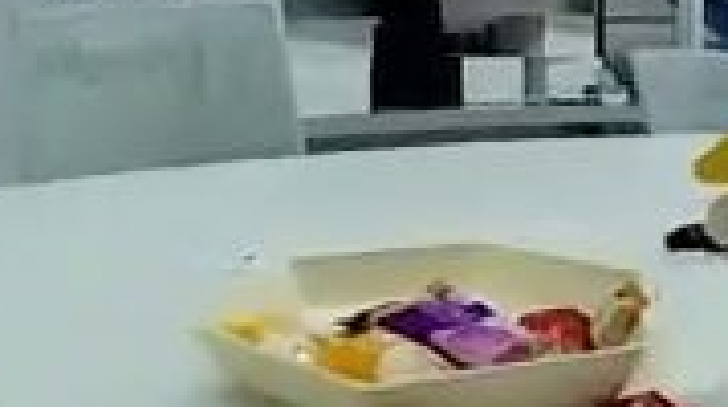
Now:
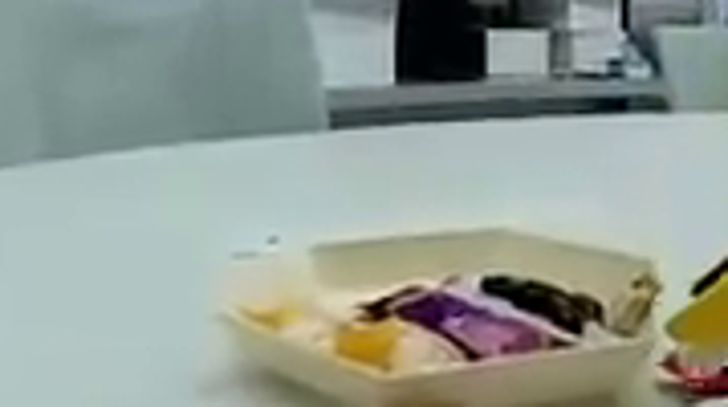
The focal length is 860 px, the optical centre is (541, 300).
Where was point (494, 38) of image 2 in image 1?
[469, 66]
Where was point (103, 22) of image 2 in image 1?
[79, 48]
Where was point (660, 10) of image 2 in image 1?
[635, 35]
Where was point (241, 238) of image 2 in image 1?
[219, 259]
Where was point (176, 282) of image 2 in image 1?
[153, 303]
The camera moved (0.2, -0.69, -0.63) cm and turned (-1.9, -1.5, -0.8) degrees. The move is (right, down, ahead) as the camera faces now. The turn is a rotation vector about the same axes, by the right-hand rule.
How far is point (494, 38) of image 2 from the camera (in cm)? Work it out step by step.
Same point in image 1: (469, 66)
Lens distortion: too large to triangulate
Depth by eye ≈ 269.2 cm
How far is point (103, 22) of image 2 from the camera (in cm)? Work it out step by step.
Same point in image 1: (79, 48)
Lens distortion: too large to triangulate
Depth by eye ≈ 114.1 cm
